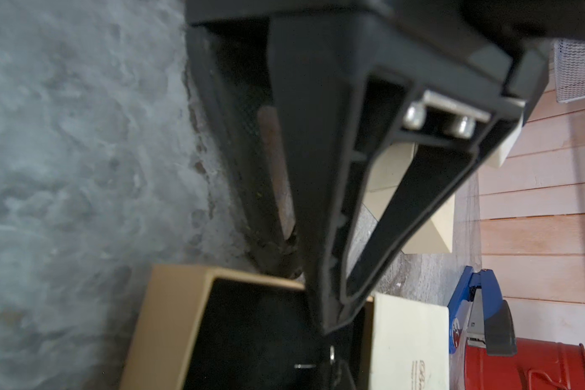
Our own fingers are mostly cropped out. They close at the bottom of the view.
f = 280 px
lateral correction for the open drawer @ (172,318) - Left.
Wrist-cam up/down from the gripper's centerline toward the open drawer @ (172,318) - Up.
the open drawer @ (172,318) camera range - 6.6 centimetres.
